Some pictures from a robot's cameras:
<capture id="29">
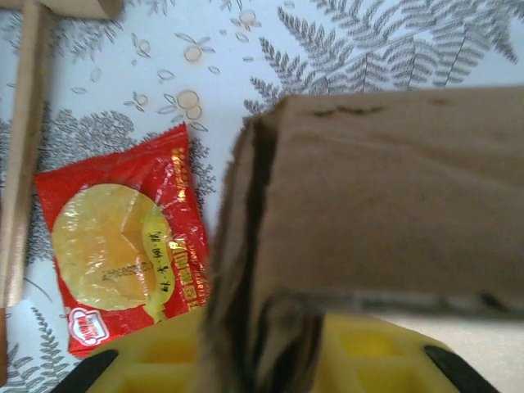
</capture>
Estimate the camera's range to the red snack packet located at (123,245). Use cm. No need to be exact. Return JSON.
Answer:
{"answer_cm": 15}
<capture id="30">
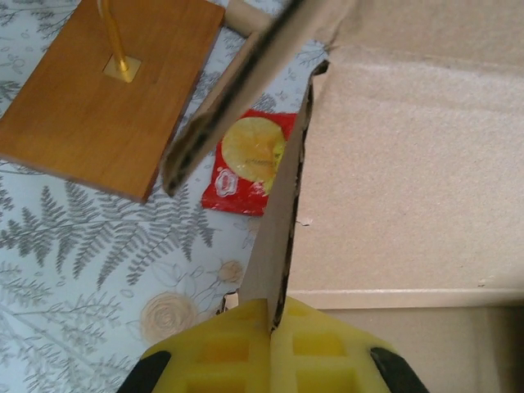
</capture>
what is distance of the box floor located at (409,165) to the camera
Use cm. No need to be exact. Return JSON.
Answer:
{"answer_cm": 13}
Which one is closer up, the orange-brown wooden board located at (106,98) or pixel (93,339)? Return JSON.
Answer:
{"answer": "pixel (93,339)"}
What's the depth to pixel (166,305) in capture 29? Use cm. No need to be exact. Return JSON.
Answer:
{"answer_cm": 15}
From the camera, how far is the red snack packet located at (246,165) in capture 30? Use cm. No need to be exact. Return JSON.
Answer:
{"answer_cm": 27}
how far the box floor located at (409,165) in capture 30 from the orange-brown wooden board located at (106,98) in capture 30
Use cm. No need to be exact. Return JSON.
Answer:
{"answer_cm": 24}
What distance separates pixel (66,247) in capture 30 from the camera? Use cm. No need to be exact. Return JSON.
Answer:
{"answer_cm": 24}
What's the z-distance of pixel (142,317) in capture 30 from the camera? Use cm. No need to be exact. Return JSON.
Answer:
{"answer_cm": 23}
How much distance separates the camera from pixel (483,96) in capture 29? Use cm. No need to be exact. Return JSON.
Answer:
{"answer_cm": 15}
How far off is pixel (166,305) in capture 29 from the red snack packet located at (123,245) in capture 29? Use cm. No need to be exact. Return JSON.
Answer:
{"answer_cm": 4}
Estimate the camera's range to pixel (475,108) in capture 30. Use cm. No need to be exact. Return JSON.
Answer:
{"answer_cm": 11}
